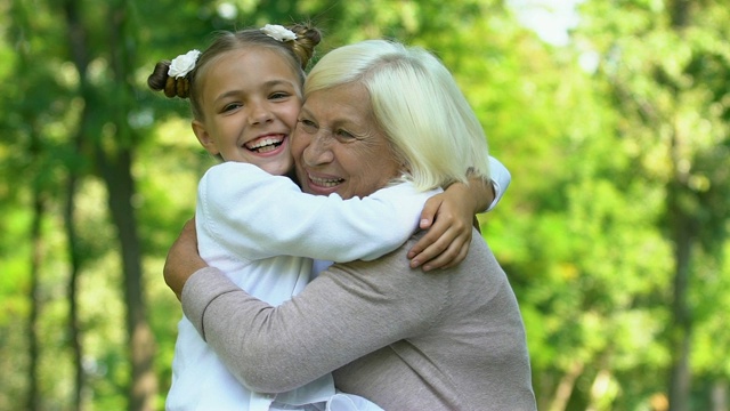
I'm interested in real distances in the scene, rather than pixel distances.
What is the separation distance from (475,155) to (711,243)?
18077 millimetres

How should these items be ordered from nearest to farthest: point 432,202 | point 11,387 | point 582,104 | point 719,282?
point 432,202, point 582,104, point 719,282, point 11,387

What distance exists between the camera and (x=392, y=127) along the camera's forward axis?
2.64 meters

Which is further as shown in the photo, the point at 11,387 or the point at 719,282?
the point at 11,387

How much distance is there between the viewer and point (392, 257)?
8.23 ft

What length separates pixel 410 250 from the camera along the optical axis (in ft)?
8.20

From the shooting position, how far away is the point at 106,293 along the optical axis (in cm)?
2259

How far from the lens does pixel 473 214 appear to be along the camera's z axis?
2.76 meters

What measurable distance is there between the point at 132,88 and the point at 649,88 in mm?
6064

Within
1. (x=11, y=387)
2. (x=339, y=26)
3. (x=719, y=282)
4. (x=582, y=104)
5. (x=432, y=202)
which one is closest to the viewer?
(x=432, y=202)

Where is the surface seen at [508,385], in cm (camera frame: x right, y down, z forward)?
(36, 45, 273)

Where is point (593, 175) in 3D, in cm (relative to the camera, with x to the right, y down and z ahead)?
(446, -59, 2120)

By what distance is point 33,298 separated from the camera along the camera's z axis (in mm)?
18203

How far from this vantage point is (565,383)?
86.4ft

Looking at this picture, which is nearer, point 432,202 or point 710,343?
point 432,202

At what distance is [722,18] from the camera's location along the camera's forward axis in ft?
48.1

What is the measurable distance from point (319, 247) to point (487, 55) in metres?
13.0

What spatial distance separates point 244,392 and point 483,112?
14295 millimetres

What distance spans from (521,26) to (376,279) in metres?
11.2

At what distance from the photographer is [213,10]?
1212 cm

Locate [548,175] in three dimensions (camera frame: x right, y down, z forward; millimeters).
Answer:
(3667, -605, 21781)

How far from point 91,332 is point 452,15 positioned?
12.7 meters

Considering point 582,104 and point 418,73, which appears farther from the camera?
point 582,104
